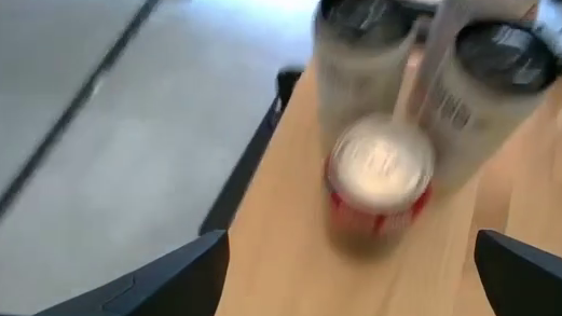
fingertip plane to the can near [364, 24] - 103 millimeters.
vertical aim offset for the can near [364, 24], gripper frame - Up by 72 millimeters.
